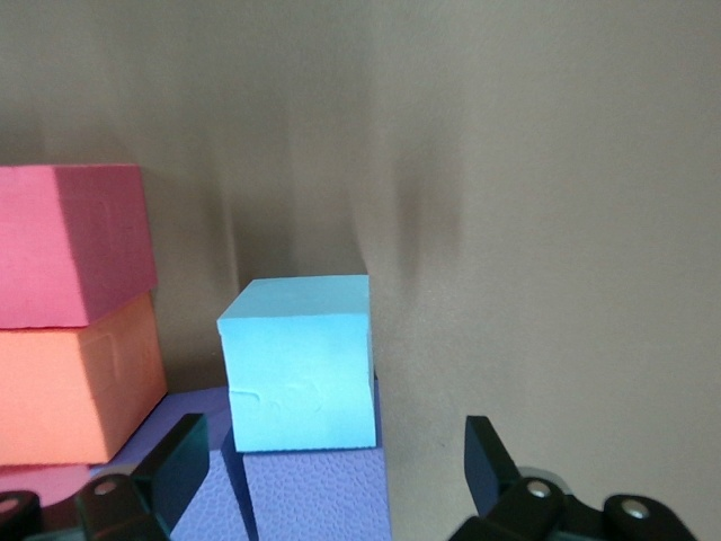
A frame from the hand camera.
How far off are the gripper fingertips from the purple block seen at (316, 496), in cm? 3.4 cm
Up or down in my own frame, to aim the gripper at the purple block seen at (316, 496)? Down
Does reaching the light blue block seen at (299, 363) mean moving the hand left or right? Left
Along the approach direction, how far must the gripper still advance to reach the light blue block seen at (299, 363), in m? 0.005 m
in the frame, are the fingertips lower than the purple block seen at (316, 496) No
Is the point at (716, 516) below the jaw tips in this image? Yes
